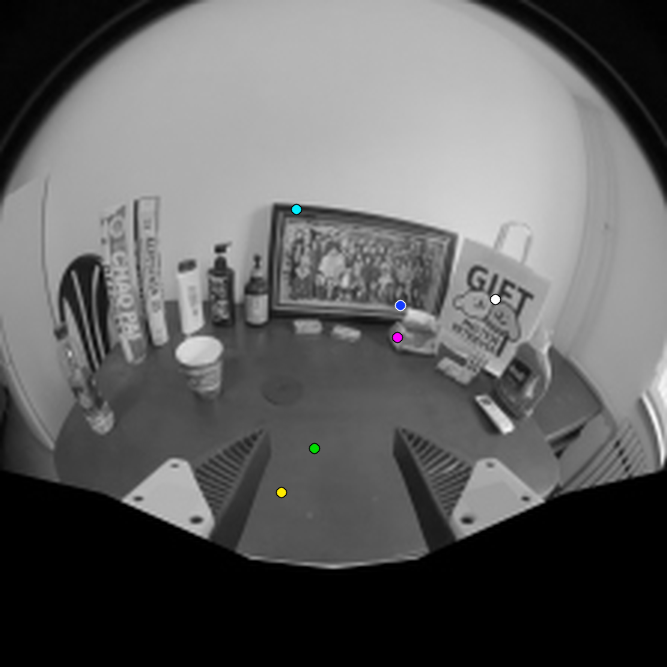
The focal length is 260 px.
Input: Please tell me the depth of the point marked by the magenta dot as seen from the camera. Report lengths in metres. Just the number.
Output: 0.729
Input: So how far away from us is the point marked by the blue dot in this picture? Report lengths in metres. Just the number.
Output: 0.861
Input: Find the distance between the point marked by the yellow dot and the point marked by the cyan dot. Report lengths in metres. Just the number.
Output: 0.688
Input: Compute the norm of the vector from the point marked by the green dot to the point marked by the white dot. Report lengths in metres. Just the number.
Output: 0.617
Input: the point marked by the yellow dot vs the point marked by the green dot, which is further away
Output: point marked by the green dot
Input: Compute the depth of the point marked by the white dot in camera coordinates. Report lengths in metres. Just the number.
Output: 0.639
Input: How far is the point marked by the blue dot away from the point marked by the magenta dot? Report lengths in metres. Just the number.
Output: 0.176
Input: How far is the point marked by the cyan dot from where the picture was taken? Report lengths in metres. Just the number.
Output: 0.681
